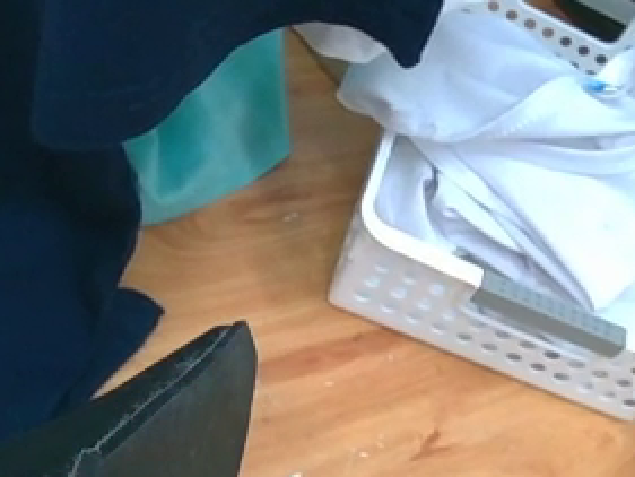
Find which of the point at (159, 383) and the point at (353, 469) lies farther from the camera. point at (353, 469)
Find which of the point at (141, 301) and the point at (175, 84) lies farther from the camera. point at (141, 301)
Can you estimate how far the point at (353, 469) is from the point at (455, 276) in m? Digits only. 0.106
